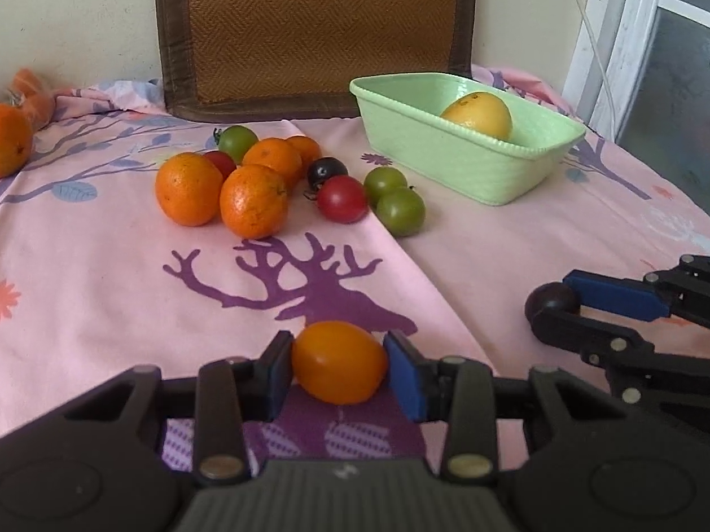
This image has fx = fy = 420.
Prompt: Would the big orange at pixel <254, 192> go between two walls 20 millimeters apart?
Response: no

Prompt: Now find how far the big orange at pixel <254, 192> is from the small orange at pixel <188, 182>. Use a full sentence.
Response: The actual distance between the small orange at pixel <188, 182> and the big orange at pixel <254, 192> is close to 38 millimeters.

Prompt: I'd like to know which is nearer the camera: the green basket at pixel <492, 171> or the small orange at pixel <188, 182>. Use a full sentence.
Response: Of the green basket at pixel <492, 171> and the small orange at pixel <188, 182>, the lower depth value goes to the small orange.

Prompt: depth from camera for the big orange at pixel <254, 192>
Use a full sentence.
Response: The distance between the lens and the big orange at pixel <254, 192> is 206 millimeters.

